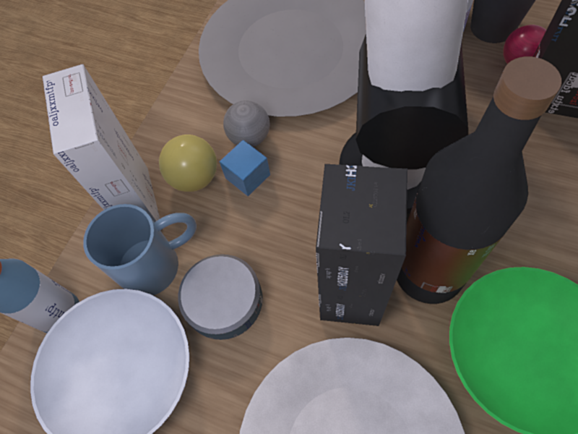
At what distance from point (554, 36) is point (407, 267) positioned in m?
0.290

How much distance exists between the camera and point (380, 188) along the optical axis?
357mm

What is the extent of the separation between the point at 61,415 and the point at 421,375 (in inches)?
13.71

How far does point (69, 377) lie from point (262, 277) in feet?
0.724

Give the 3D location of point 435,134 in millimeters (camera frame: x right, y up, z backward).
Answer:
(124, 70, -417)

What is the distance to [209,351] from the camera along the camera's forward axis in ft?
1.684

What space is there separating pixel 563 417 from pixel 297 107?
1.441 feet

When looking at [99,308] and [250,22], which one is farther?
[250,22]

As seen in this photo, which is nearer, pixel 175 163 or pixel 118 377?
pixel 118 377

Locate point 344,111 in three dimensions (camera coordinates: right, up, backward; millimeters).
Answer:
(72, 137, -637)

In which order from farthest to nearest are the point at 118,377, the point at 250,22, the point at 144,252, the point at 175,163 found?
1. the point at 250,22
2. the point at 175,163
3. the point at 118,377
4. the point at 144,252

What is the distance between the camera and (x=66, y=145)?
1.364 feet

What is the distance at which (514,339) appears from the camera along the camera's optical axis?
1.617 ft

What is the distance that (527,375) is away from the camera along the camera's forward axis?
0.478 metres

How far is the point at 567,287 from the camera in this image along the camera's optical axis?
1.605 ft

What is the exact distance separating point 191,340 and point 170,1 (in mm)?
1492

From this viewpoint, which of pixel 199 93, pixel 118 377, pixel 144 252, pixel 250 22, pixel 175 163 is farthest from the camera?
pixel 250 22

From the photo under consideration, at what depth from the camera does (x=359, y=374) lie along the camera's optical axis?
48.4cm

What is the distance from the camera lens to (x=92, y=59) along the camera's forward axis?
1.598 meters

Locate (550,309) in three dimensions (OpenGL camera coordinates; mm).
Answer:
(265, -94, -500)

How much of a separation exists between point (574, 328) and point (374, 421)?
0.219 meters

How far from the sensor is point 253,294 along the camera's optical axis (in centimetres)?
50.1
